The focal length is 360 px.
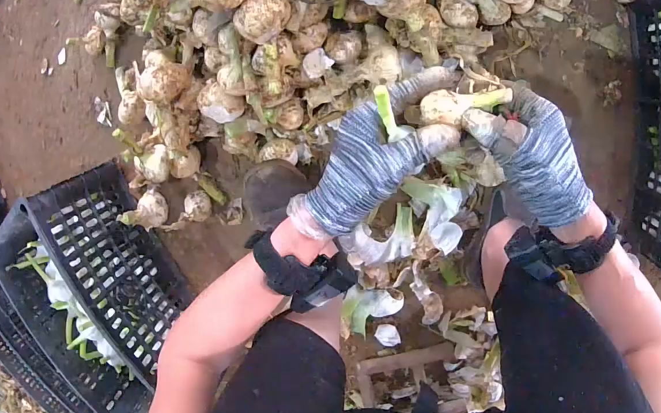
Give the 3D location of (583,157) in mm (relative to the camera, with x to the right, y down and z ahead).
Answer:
(405, -71, 459)

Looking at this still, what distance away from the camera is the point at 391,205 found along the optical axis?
0.52 m

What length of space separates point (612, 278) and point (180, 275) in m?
0.65

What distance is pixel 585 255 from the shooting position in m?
0.24

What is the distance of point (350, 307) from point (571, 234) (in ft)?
1.10

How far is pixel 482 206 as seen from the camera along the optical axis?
0.49m

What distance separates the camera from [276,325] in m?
0.36

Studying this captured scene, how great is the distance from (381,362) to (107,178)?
598mm

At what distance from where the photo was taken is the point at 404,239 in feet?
1.68

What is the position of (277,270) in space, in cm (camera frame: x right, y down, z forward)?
(-4.5, 5.4, 29.0)

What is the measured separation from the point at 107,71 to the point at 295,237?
19.88 inches

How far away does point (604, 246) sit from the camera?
0.23 meters

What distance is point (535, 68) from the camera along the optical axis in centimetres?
41.5

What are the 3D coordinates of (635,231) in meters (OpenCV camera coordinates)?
(0.513, 0.060, 0.438)

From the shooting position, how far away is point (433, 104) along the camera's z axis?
0.811 feet

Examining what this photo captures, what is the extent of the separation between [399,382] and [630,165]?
0.59 meters

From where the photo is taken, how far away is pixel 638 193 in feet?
1.38
